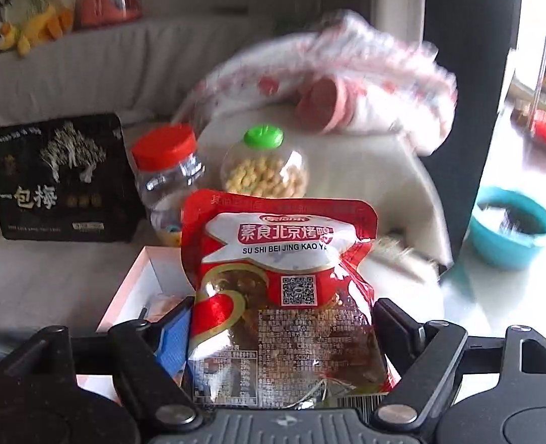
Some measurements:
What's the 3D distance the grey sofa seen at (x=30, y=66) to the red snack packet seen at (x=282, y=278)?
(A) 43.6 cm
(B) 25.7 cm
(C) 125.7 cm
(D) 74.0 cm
(C) 125.7 cm
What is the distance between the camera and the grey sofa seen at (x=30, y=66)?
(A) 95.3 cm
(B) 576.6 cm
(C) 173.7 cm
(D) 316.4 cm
(A) 95.3 cm
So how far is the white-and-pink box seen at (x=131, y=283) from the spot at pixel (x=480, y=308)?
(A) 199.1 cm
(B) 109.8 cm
(B) 109.8 cm
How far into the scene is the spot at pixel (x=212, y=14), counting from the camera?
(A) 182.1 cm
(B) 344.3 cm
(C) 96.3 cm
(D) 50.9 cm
(C) 96.3 cm
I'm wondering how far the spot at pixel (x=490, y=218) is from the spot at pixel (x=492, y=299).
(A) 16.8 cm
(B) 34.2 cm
(B) 34.2 cm
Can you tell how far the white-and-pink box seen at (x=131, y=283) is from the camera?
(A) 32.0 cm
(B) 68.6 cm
(A) 32.0 cm
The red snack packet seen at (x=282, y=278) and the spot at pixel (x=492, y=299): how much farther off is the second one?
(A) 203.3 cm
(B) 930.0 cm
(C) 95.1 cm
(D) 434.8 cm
(C) 95.1 cm
